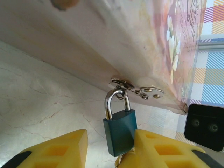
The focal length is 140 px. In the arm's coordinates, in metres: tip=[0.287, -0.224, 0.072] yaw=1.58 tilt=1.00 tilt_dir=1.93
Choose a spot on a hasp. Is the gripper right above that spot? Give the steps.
Hasp: pixel (121, 84)
Spot straight below the gripper: (111, 136)
Error right in the image ≈ 0.006 m
Error up in the image ≈ 0.035 m
Image right, in the arm's axes = (cos(yaw), sin(yaw)) = (cos(1.58), sin(1.58)) = (-0.009, 1.000)
Image up, in the arm's axes = (-sin(yaw), cos(yaw)) = (-1.000, -0.009)
Move = error right × image right + error up × image up = 0.006 × (-0.009, 1.000) + 0.035 × (-1.000, -0.009) = (-0.035, 0.006) m
Target = tip + move = (0.287, -0.224) + (-0.035, 0.006) = (0.252, -0.218) m
Length of the move = √((-0.035)² + 0.006²) = 0.036 m
Lined up (within 0.02 m)? 0.036 ≥ 0.02, so no
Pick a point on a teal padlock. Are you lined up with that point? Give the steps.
Teal padlock: pixel (120, 131)
Spot straight below the gripper: (111, 136)
Error right in the image ≈ 0.003 m
Error up in the image ≈ 0.004 m
Image right, in the arm's axes = (cos(yaw), sin(yaw)) = (cos(1.58), sin(1.58)) = (-0.009, 1.000)
Image up, in the arm's axes = (-sin(yaw), cos(yaw)) = (-1.000, -0.009)
Move = error right × image right + error up × image up = 0.003 × (-0.009, 1.000) + 0.004 × (-1.000, -0.009) = (-0.004, 0.003) m
Target = tip + move = (0.287, -0.224) + (-0.004, 0.003) = (0.283, -0.221) m
Length of the move = √((-0.004)² + 0.003²) = 0.005 m
Lined up (within 0.02 m)? 0.005 < 0.02, so yes
